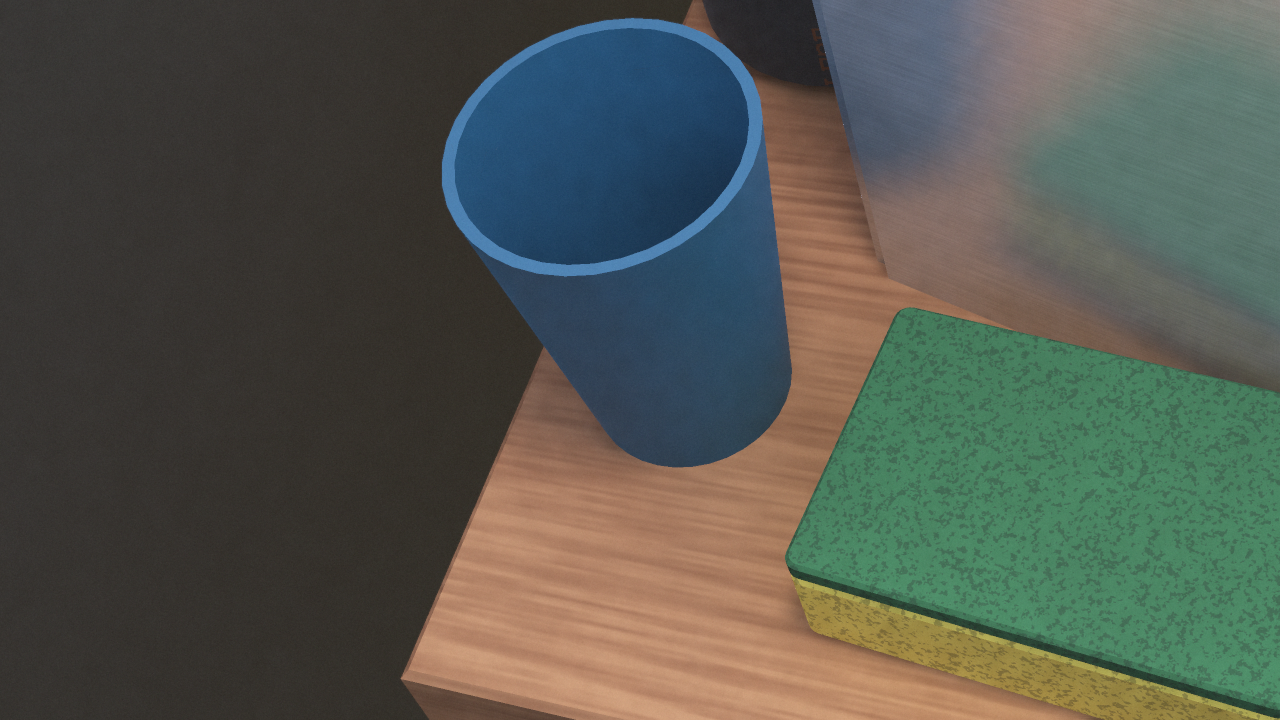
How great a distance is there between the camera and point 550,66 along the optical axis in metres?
0.524

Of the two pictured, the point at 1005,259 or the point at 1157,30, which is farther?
the point at 1005,259

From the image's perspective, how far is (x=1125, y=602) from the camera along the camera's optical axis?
47.7cm

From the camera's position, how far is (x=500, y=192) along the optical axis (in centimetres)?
52.8

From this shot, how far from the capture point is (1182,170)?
1.532 ft

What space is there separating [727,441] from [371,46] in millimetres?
422

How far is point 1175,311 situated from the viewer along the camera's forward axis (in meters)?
0.511

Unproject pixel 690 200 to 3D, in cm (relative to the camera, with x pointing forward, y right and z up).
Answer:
(55.7, 1.2, 3.9)

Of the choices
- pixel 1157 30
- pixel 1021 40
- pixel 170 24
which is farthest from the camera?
pixel 170 24

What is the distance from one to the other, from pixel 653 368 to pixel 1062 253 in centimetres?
9.7

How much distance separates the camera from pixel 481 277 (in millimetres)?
1053

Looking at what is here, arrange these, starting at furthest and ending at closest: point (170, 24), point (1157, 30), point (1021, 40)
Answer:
point (170, 24)
point (1021, 40)
point (1157, 30)

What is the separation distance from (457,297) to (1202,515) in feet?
1.931

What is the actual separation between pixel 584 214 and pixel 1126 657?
6.80 inches

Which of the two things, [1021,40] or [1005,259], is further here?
[1005,259]

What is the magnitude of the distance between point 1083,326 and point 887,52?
0.089m

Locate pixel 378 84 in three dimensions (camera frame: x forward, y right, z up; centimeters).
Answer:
(93.8, -10.8, 11.4)

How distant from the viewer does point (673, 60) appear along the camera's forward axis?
20.50 inches

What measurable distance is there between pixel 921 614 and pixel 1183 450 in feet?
0.221

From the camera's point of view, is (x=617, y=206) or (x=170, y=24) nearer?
(x=617, y=206)

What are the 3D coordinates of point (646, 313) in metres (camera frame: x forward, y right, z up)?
(0.495, 0.001, 0.010)

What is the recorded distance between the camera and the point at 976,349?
52.1 cm

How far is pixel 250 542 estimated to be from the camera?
900mm
